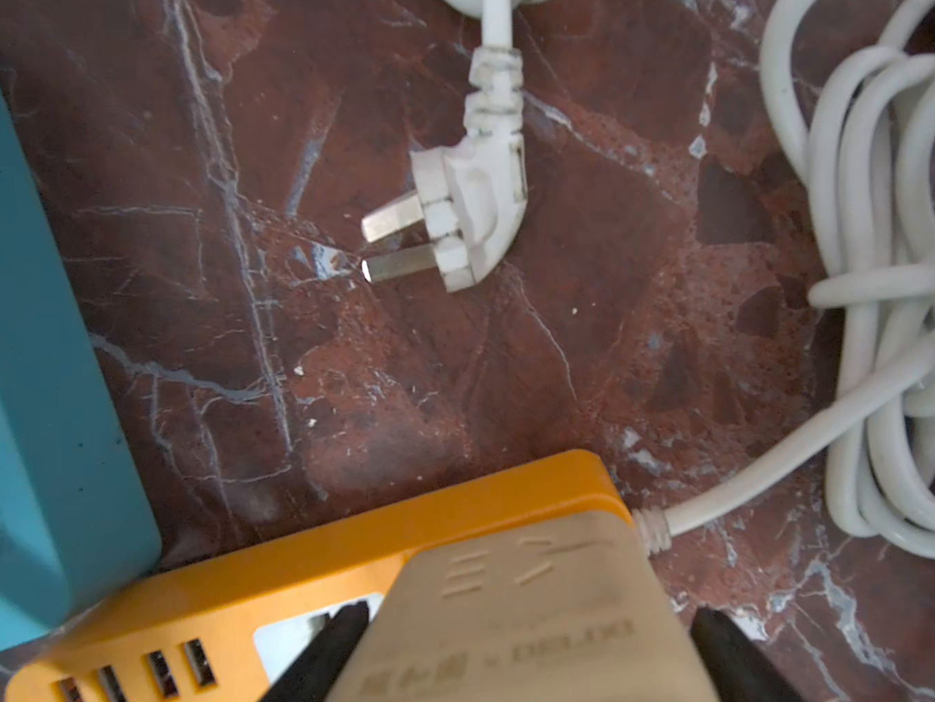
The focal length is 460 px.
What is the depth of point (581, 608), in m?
0.075
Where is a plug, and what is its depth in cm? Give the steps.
Position in the image: (470, 197)
Edges: (420, 151), (522, 218)
Size in pixels = √((522 - 420)² + (218 - 151)²) = 122 px
Actual size ≈ 2.9 cm
Depth = focal length · actual size / size in pixels = 460 · 2.9 / 122 = 10.9 cm
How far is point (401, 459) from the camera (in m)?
0.148
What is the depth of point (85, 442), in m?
0.129
